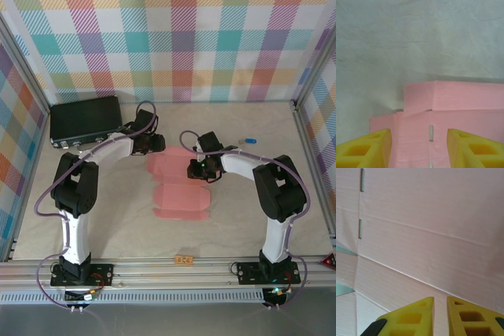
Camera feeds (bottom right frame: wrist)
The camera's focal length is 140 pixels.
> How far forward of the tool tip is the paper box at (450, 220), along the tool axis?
2.9 centimetres.
